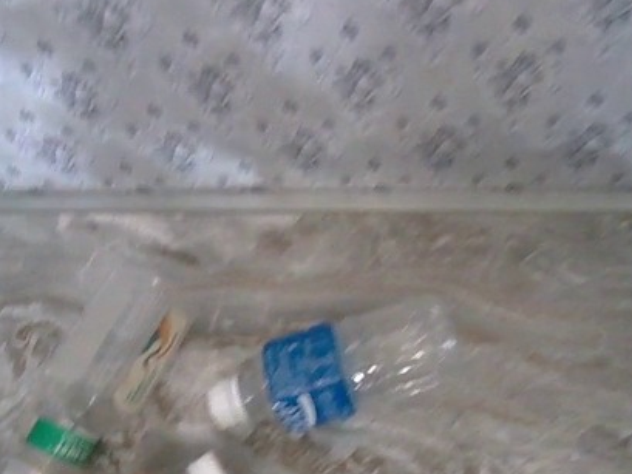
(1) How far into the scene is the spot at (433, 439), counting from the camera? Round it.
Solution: Around 38 centimetres
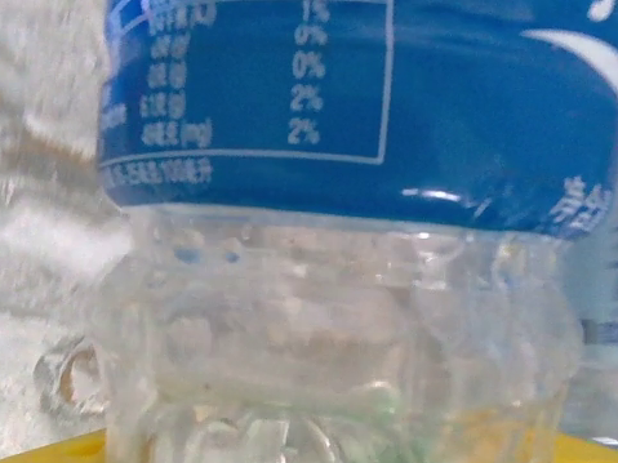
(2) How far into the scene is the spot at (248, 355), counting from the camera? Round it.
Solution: Around 7 centimetres
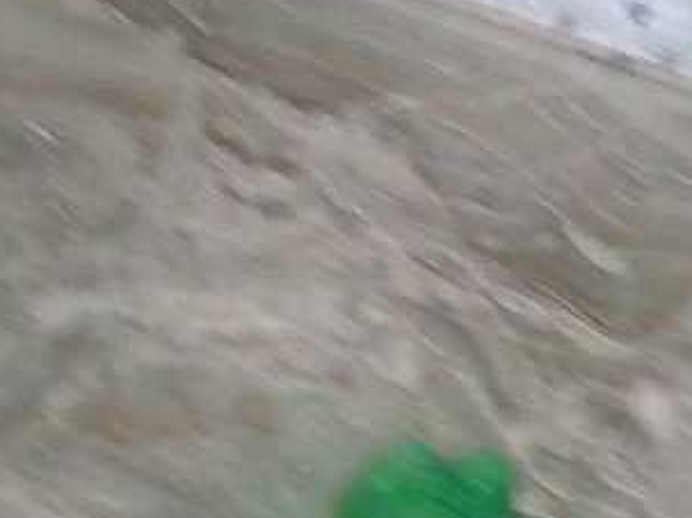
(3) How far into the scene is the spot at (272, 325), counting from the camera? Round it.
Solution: Around 30 centimetres
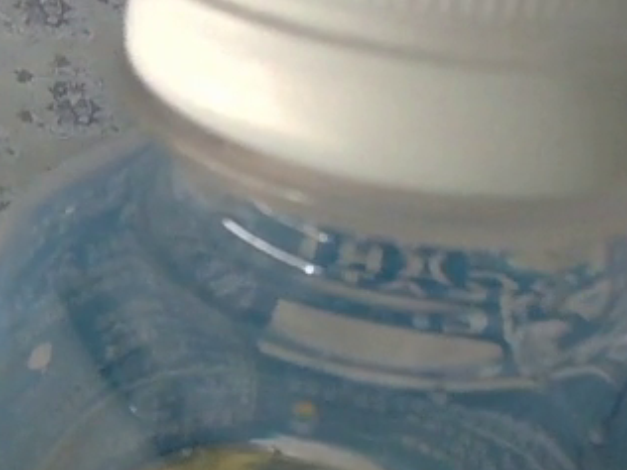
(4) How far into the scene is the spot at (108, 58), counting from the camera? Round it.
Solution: Around 63 centimetres
